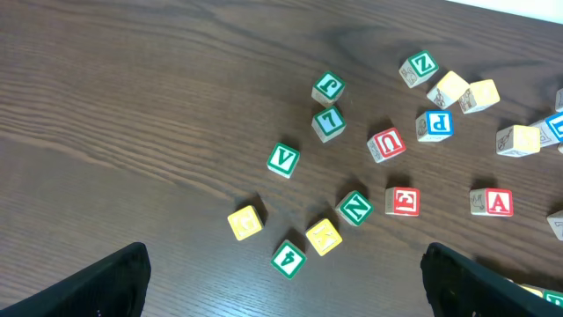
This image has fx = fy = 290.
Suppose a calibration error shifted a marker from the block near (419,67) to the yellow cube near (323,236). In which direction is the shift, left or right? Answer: left
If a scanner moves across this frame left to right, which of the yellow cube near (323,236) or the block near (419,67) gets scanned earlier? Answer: the yellow cube
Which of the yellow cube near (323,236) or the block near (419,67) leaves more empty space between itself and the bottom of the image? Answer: the block
